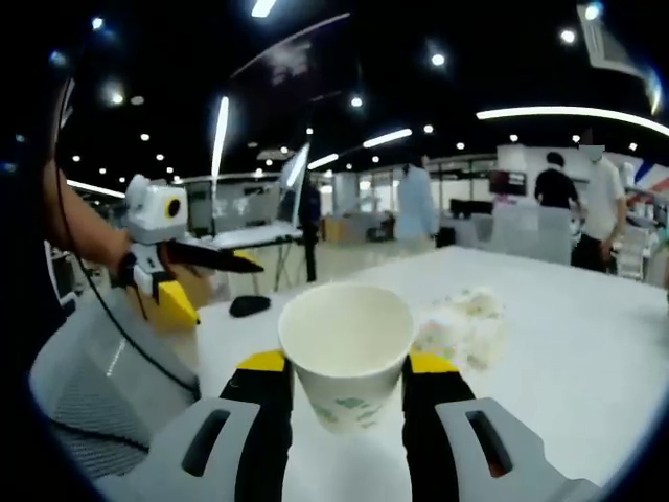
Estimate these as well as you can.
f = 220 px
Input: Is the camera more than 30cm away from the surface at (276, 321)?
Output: Yep
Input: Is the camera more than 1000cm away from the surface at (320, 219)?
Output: Nope
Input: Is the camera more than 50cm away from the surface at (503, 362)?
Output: Nope
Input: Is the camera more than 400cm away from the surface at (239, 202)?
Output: Yep
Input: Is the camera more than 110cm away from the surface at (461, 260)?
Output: Nope
